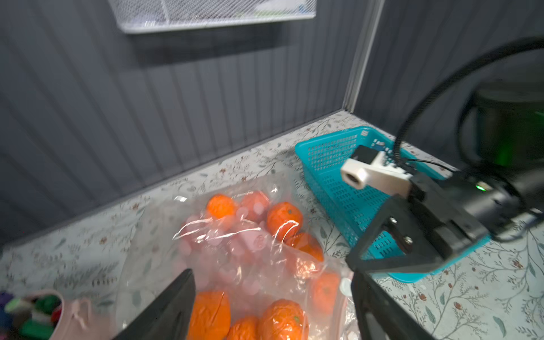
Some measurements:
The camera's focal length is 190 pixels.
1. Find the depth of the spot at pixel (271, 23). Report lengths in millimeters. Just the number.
521
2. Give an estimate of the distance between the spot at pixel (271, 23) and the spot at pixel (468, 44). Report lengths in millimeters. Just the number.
553
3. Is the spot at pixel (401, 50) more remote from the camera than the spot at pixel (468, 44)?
yes
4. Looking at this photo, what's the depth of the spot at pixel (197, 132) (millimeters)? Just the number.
567
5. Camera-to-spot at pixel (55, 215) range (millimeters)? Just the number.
469
